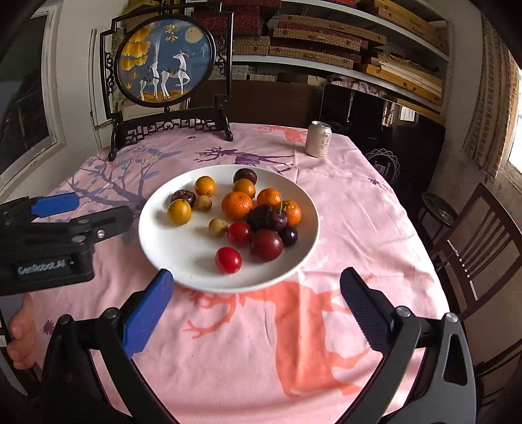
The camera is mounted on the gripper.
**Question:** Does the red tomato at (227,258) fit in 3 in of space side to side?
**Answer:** yes

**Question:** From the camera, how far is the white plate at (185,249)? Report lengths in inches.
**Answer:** 9.9 in

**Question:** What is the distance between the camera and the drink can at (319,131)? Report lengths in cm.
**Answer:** 47.0 cm

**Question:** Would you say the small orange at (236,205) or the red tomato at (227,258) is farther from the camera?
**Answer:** the small orange

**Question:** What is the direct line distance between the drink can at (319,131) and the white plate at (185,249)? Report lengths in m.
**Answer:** 0.423 m

